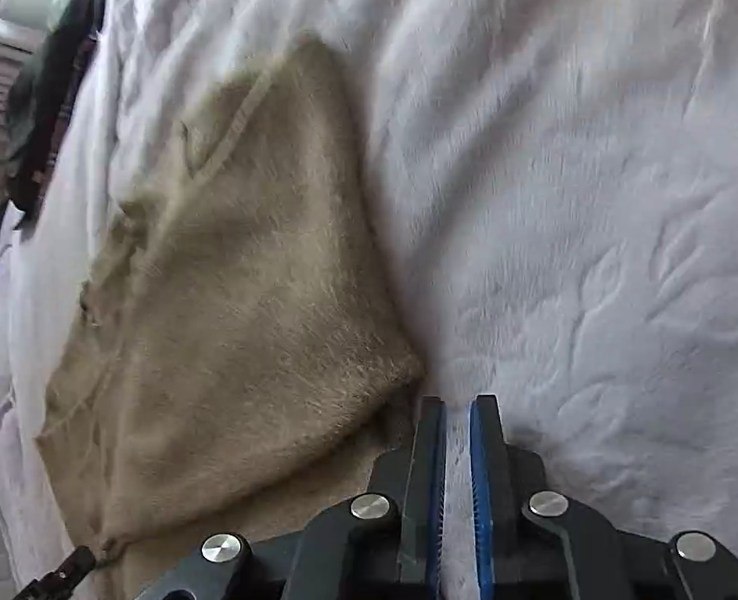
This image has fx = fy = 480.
In this photo, of the spot at pixel <707, 421> and the sweater at pixel <247, 289>, the more distant one is the sweater at pixel <247, 289>.
Of the spot at pixel <620, 489> and the spot at pixel <83, 16>, the camera is farther from the spot at pixel <83, 16>.
The distance between the camera and the spot at pixel <199, 529> comes out to 21.0 cm.
The sweater at pixel <247, 289> and the spot at pixel <83, 16> are 71.9 cm apart.
